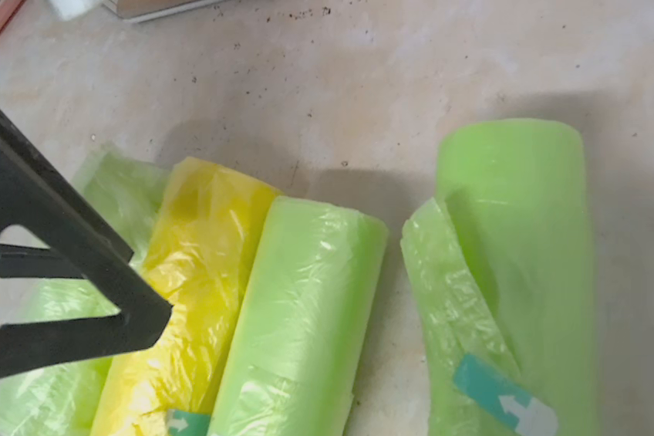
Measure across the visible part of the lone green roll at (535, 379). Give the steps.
True size ≈ 4.6 cm
Edges: (430, 383), (597, 377)
Size in pixels = √((597 - 430)² + (383 - 377)²) = 167 px
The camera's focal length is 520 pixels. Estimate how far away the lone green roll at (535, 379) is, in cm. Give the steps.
Distance from the camera = focal length · true size / size in pixels = 520 · 4.6 / 167 = 14.3 cm
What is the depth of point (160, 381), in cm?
20.0
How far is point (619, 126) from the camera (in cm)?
18.8
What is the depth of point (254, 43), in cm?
29.3
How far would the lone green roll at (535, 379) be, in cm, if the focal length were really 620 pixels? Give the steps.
Distance from the camera = focal length · true size / size in pixels = 620 · 4.6 / 167 = 17.1 cm
